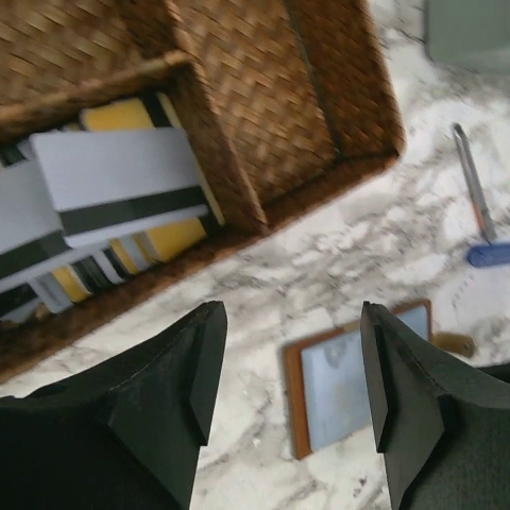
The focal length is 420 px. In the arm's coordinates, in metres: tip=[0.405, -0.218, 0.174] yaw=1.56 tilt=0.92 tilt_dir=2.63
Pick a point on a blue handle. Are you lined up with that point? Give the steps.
Blue handle: pixel (496, 254)
Spot straight below the gripper: (180, 268)
Gap right in the image ≈ 0.310 m
Gap up in the image ≈ -0.004 m
Image right, in the arm's axes = (cos(yaw), sin(yaw)) = (cos(1.56), sin(1.56)) = (0.011, 1.000)
Image up, in the arm's axes = (-sin(yaw), cos(yaw)) = (-1.000, 0.011)
Move = gap right · image right + gap up · image up = 0.310 · (0.011, 1.000) + (-0.004) · (-1.000, 0.011) = (0.007, 0.310) m
New position = tip + move = (0.405, -0.218) + (0.007, 0.310) = (0.412, 0.092) m
Distance to move = √(0.007² + 0.310²) = 0.310 m
Lined up (within 0.02 m)? 0.310 ≥ 0.02, so no
